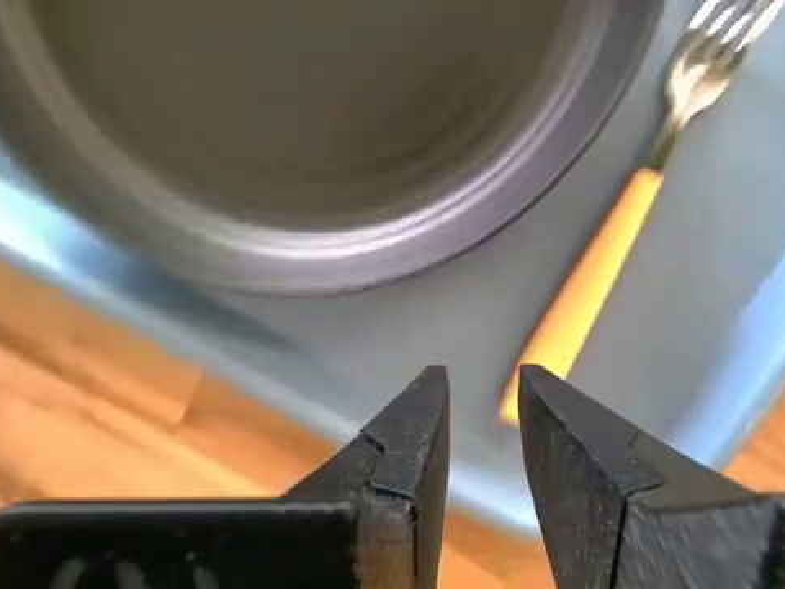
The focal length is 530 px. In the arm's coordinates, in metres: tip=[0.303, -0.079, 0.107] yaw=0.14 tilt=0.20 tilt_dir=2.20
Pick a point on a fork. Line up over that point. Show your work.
Fork: pixel (702, 79)
Where the gripper would land: (489, 289)
Gap right in the picture ≈ 0.079 m
Gap up in the picture ≈ 0.083 m
Picture right, in the arm's axes = (cos(yaw), sin(yaw)) = (cos(0.14), sin(0.14)) = (0.990, 0.140)
Picture up, in the arm's axes = (-sin(yaw), cos(yaw)) = (-0.140, 0.990)
Move = gap right × picture right + gap up × picture up = 0.079 × (0.990, 0.140) + 0.083 × (-0.140, 0.990) = (0.067, 0.093) m
Target = tip + move = (0.303, -0.079) + (0.067, 0.093) = (0.370, 0.014) m
Distance to move = √(0.067² + 0.093²) = 0.115 m
Already lined up (within 0.02 m)? 0.115 ≥ 0.02, so no
